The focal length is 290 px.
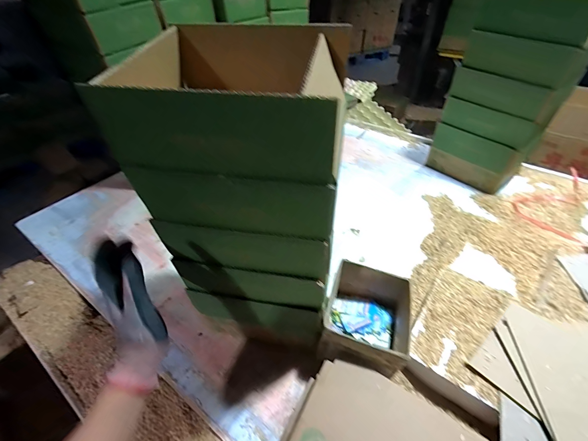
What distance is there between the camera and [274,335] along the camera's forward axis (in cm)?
61.8

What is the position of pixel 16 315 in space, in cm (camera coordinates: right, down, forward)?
(-64.3, 22.0, 67.7)

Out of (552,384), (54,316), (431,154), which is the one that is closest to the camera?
(552,384)

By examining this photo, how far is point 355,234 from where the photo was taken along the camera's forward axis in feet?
2.796

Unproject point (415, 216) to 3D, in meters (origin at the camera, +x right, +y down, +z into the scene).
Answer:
(0.372, -0.013, 0.892)

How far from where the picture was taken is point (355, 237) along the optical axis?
84.2 centimetres

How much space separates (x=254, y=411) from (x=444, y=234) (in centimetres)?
64.5

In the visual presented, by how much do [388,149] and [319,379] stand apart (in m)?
0.944

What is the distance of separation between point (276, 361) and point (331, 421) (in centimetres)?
16.3

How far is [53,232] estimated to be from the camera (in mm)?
805

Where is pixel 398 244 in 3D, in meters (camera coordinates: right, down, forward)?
(0.294, 0.068, 0.821)

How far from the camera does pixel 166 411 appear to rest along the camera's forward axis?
0.543 meters

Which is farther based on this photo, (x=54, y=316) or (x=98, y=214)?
(x=98, y=214)

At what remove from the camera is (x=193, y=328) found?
0.647 metres

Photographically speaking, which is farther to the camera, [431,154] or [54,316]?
[431,154]

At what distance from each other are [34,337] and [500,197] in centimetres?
130.7

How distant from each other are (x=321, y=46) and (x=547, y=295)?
0.677 meters

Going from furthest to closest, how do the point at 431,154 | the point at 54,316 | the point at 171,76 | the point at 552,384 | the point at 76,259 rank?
the point at 431,154
the point at 76,259
the point at 54,316
the point at 552,384
the point at 171,76

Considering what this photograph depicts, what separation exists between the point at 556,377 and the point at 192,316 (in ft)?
2.284

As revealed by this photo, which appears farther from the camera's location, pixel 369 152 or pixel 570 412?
pixel 369 152

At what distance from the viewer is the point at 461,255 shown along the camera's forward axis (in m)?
0.792

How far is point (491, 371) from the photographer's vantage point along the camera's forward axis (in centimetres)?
50.0

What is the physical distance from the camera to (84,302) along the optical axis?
2.286 ft
